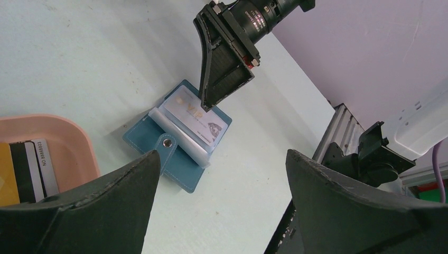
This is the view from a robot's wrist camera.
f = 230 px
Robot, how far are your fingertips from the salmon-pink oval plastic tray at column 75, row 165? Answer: Approximately 17.2 cm.
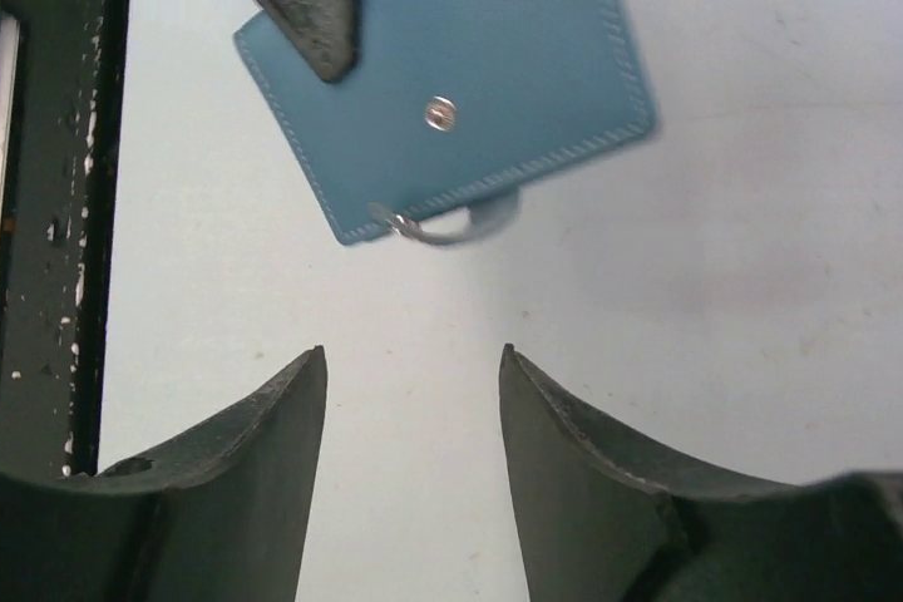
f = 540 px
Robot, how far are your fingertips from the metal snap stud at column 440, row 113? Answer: Approximately 6.9 cm.
